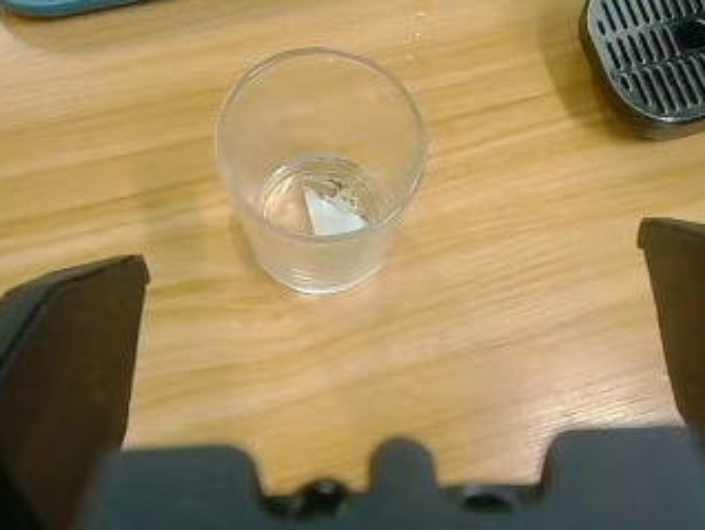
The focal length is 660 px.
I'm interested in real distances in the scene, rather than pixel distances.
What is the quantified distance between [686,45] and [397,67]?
0.14m

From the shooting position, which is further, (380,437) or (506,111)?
(506,111)

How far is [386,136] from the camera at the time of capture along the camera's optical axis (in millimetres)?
322

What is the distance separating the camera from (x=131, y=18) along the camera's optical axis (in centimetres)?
32.9

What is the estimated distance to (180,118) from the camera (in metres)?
0.32

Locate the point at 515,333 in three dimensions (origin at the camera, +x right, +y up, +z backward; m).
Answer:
(0.075, -0.031, -0.296)

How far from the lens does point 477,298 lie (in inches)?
11.82

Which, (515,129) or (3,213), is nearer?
(3,213)

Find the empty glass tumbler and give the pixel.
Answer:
(320, 167)

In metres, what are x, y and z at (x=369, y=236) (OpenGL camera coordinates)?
(0.006, 0.011, -0.243)

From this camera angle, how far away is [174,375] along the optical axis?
11.06 inches

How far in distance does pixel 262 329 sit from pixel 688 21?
0.825ft

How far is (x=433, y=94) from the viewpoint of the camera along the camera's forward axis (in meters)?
0.33

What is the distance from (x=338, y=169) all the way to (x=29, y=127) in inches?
5.51

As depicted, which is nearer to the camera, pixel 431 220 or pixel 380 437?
pixel 380 437

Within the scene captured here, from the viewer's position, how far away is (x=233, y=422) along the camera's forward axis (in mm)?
277

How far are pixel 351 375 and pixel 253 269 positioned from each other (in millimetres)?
65

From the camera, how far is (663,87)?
31.0cm
